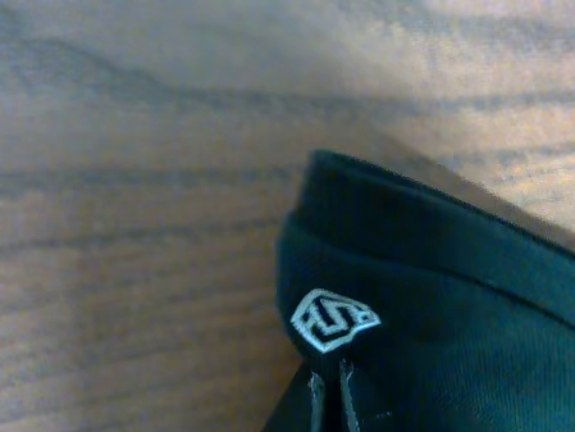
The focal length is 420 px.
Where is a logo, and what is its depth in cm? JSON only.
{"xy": [332, 315], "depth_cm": 9.6}
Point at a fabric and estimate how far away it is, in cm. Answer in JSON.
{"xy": [491, 354], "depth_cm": 10.2}
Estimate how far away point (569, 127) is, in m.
0.10
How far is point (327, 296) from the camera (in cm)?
9.8
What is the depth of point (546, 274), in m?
0.10
